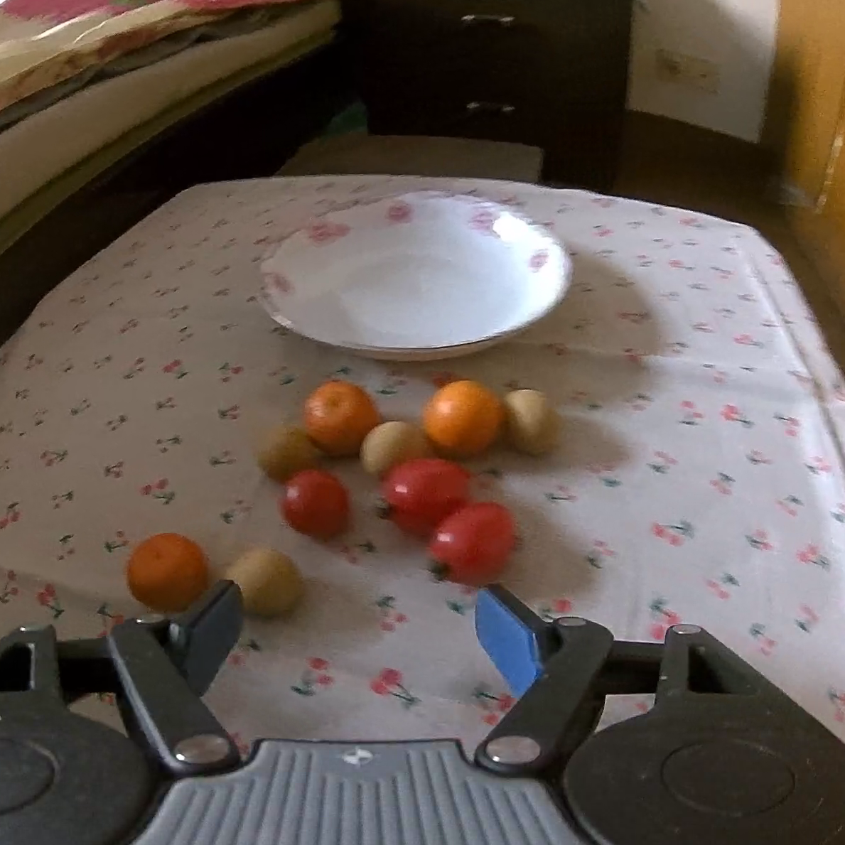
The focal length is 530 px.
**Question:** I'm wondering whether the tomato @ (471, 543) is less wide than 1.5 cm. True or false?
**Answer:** false

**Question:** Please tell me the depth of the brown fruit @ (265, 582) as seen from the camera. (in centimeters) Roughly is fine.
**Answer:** Close to 19 cm.

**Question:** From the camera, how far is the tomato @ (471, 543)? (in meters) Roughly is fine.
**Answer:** Maybe 0.19 m.

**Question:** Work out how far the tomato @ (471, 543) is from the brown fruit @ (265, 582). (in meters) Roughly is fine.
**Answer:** Just about 0.08 m.

